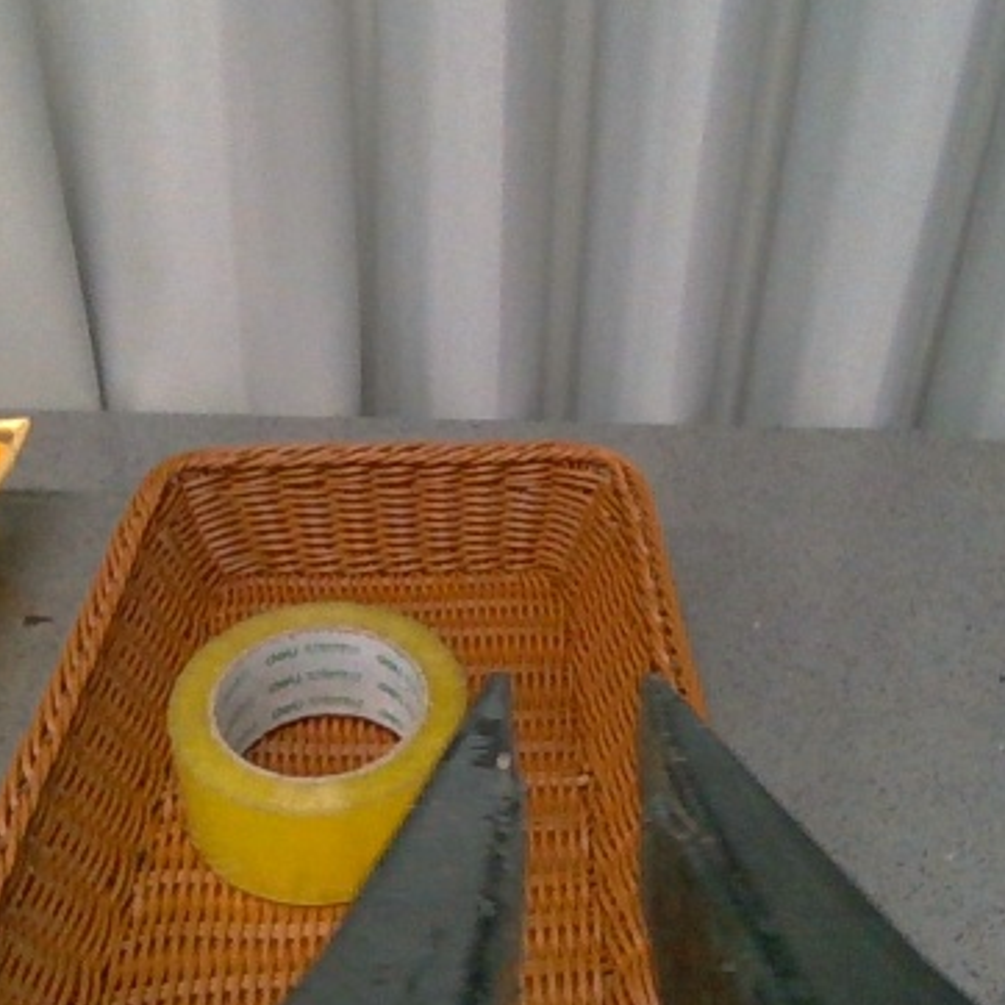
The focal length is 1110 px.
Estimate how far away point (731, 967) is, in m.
0.071
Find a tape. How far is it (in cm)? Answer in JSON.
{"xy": [292, 839], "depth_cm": 36.5}
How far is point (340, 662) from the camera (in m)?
0.447
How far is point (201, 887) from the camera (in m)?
0.393
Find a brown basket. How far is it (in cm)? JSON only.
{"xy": [95, 967], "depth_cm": 36.0}
